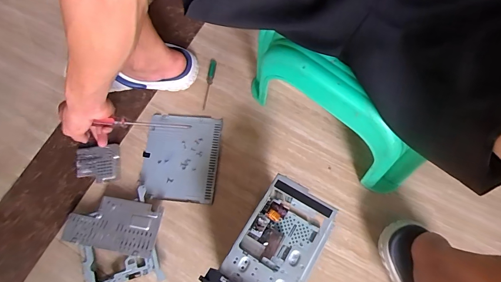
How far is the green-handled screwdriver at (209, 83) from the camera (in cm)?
70.3
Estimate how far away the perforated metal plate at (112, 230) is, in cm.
59.9
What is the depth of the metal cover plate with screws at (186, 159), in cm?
65.6
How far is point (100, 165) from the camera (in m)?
0.644
